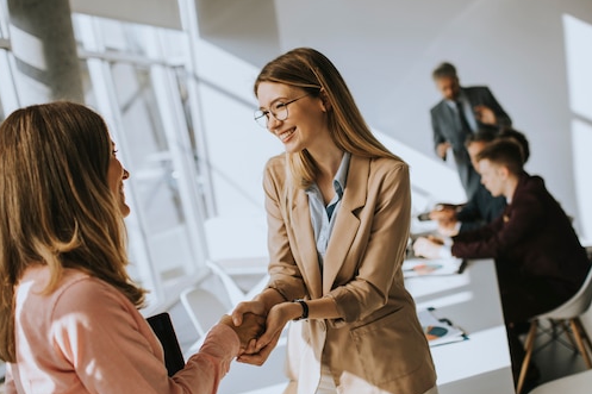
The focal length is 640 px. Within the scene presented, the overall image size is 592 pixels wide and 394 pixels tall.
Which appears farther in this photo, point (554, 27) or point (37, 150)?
point (554, 27)

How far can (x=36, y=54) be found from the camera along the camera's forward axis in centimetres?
341

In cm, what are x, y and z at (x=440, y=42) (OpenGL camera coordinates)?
(150, 161, -658)

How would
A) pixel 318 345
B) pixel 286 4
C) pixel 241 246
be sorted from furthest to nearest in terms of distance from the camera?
pixel 286 4 > pixel 241 246 > pixel 318 345

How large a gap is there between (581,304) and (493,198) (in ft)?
4.00

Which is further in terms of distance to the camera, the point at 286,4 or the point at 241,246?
the point at 286,4

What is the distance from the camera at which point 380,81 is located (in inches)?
268

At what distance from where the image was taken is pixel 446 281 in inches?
130

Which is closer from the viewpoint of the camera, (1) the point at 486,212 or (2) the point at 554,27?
(1) the point at 486,212

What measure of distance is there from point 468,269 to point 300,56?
2.22m

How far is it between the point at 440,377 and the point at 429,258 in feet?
5.64

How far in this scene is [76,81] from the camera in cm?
367

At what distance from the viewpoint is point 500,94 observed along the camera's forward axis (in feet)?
21.2

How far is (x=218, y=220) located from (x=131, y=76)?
5.82 feet

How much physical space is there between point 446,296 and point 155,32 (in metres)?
4.96

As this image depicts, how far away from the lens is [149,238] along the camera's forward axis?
20.6 feet

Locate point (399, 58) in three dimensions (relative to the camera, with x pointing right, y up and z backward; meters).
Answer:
(1.10, 1.46, -6.72)

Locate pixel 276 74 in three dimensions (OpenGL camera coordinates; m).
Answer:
(-0.05, 0.31, -1.62)

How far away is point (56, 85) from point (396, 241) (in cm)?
258

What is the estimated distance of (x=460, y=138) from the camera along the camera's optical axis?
6438 mm

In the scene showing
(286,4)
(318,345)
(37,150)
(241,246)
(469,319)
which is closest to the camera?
(37,150)

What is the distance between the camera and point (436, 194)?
271 inches

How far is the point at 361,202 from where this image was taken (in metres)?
1.62
